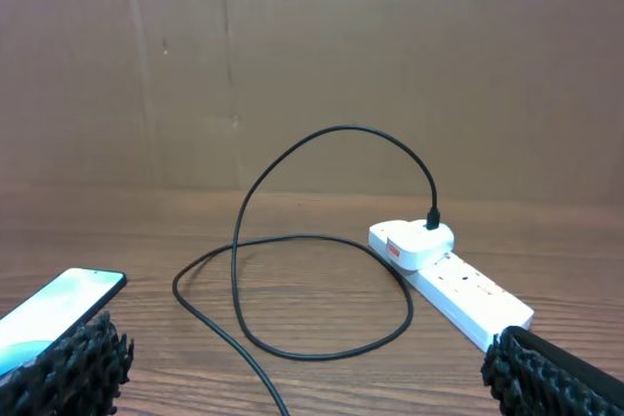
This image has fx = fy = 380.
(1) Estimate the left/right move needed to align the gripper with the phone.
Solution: left by 249 millimeters
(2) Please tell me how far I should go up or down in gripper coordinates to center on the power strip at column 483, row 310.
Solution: down by 153 millimeters
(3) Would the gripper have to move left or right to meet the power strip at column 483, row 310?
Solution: right
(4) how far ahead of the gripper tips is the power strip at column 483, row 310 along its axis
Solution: 196 millimeters
